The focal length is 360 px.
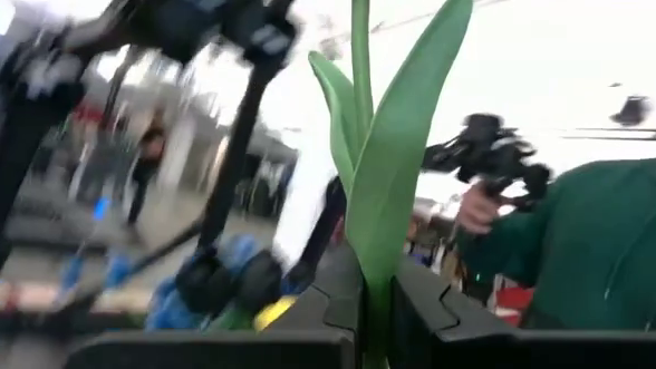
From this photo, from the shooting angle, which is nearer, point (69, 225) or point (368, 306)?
point (368, 306)

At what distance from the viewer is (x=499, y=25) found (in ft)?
10.203

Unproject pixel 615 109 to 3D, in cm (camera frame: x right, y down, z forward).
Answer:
(237.0, -61.7, 289.9)

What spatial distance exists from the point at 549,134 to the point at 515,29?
3.177ft

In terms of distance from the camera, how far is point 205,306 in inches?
8.77

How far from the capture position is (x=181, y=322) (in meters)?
0.243

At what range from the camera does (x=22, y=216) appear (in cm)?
97.7

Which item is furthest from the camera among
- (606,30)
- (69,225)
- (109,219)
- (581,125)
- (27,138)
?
(581,125)

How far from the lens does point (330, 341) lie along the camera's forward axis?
3.4 centimetres

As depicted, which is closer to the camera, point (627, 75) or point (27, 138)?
point (27, 138)

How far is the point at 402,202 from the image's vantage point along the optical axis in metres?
0.084

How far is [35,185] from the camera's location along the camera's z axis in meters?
1.202

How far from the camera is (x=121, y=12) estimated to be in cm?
38.3

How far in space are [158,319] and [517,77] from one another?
3.630 m

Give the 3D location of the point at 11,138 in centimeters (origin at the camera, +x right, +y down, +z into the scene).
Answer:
(-44.6, -6.4, 51.8)

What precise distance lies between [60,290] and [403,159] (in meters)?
0.860

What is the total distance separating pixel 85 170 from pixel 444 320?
3.897m

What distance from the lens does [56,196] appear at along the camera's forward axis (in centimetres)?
120.8

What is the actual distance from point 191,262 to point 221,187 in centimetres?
55.7

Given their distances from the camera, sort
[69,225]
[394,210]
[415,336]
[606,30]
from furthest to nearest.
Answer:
[606,30], [69,225], [394,210], [415,336]

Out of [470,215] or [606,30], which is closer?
[470,215]

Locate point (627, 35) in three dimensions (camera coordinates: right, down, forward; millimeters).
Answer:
(2275, -1135, 2679)

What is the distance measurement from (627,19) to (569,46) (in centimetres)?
38.3
